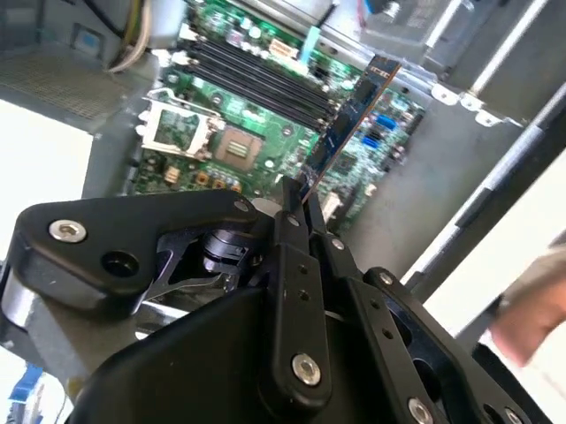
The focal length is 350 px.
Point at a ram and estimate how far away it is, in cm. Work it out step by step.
Position in the image: (350, 115)
Endpoints: (301, 190), (388, 58)
Size in pixels = sqrt((388 - 301)^2 + (190 - 58)^2) = 158 px
True size: about 6.4 cm
Distance from the camera = focal length * true size / size in pixels = 350 * 6.4 / 158 = 14.2 cm
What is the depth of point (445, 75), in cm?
34.7
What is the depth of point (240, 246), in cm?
11.3
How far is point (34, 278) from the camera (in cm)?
6.5
